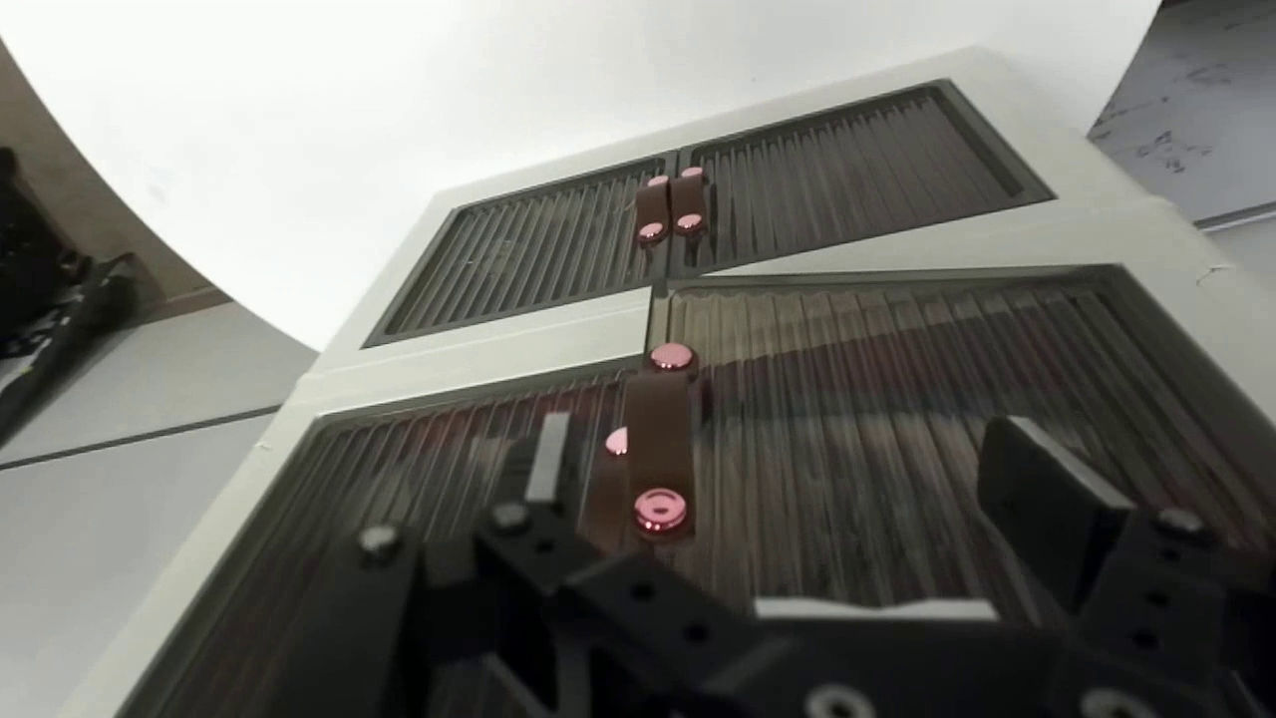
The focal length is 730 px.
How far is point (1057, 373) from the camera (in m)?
0.280
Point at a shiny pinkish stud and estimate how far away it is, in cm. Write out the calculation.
Position in the image: (658, 505)
Edges: (635, 510), (686, 510)
Size in the image = 686 − 635 = 51 px
Physical size ≈ 1.9 cm
Depth = focal length × physical size / size in the image = 730 × 1.9 / 51 = 27.2 cm
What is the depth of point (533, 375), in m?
0.379
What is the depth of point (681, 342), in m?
0.365
